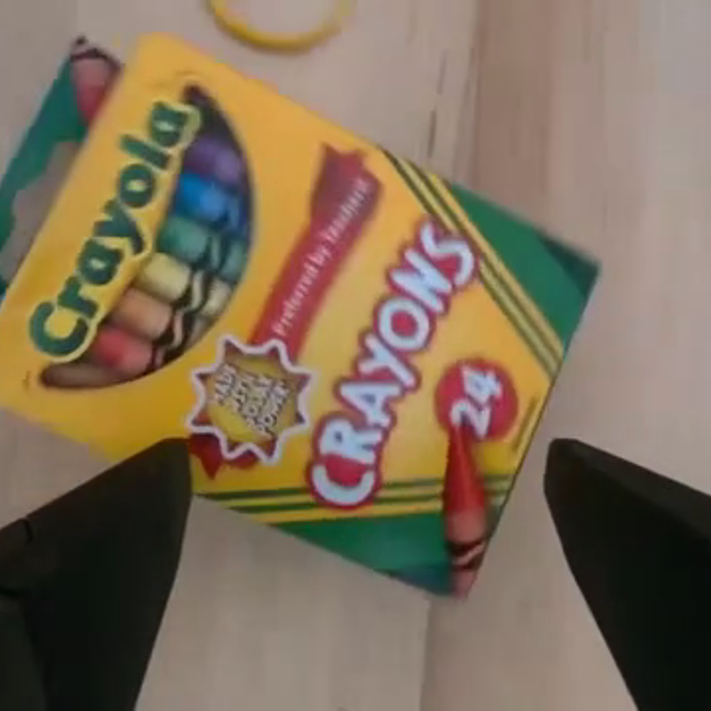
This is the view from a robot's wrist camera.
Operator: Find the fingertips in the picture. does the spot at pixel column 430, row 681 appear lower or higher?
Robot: lower
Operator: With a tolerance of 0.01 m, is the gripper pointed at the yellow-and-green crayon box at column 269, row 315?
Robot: no
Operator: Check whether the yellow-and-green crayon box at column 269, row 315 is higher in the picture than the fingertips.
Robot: yes
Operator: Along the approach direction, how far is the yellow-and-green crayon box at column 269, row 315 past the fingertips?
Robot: roughly 0.009 m
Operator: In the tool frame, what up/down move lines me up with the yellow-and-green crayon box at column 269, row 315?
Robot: up: 0.025 m
